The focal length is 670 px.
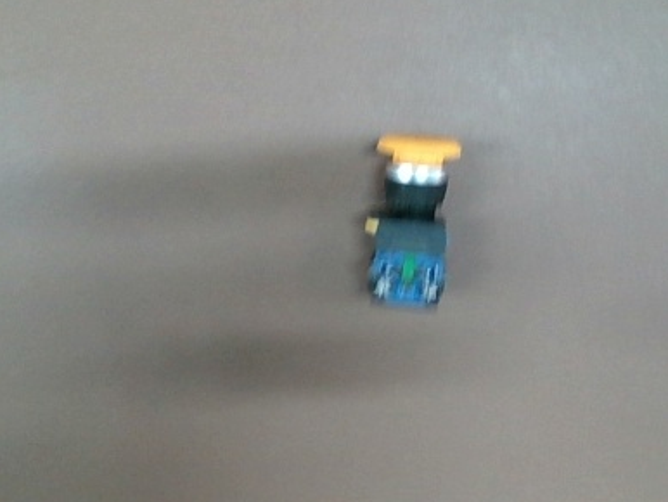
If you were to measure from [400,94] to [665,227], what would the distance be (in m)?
0.145

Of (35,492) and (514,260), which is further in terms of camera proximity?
(35,492)

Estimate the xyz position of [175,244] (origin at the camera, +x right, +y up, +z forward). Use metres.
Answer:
(-0.081, 0.003, 0.346)

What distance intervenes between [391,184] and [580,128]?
95 mm

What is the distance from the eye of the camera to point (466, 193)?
32.8 cm

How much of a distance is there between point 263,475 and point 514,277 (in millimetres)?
173

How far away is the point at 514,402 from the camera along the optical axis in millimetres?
344

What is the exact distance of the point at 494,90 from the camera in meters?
0.319

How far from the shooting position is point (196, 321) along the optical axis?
0.352 m

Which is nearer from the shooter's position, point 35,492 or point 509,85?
point 509,85

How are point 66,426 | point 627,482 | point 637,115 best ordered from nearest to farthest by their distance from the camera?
point 637,115 < point 627,482 < point 66,426

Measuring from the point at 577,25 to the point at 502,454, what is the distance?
0.218 meters

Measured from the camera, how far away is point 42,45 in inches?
13.18

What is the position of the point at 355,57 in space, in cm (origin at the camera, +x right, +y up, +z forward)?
(1.0, 9.1, 32.2)

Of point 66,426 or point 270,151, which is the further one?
point 66,426

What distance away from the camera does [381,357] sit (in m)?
0.347

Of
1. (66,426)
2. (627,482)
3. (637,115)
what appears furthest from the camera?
(66,426)

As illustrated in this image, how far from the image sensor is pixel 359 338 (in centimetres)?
34.6

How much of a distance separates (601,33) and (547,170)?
0.067 meters

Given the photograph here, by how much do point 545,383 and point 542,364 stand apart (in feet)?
0.035

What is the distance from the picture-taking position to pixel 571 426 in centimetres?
34.4

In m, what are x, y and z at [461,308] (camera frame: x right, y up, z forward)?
(0.065, -0.030, 0.339)

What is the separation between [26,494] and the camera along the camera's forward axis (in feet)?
1.246
